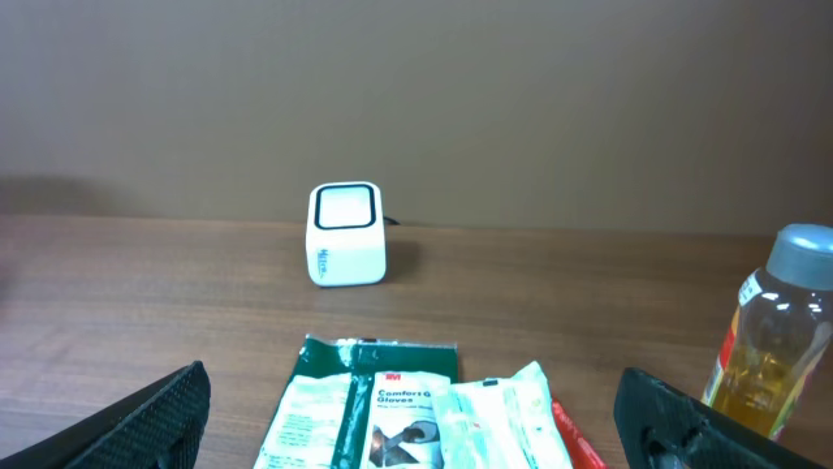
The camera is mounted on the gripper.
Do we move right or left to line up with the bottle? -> right
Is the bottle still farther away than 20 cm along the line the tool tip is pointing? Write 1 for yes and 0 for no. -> 0
